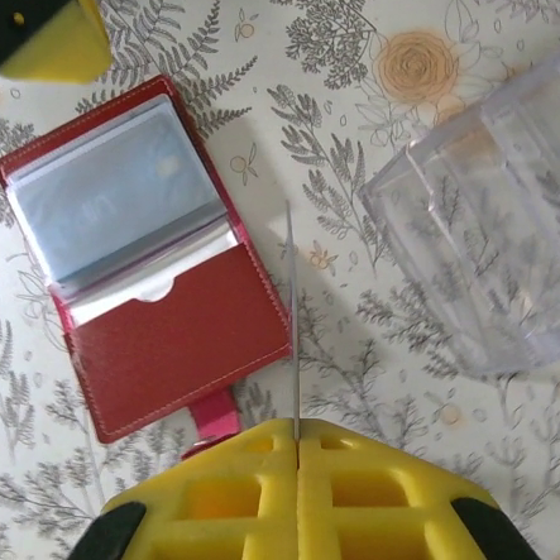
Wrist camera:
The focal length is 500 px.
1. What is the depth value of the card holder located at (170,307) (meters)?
0.239 m
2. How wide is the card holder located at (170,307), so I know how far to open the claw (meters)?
0.100 m
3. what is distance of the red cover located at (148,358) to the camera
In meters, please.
0.235 m
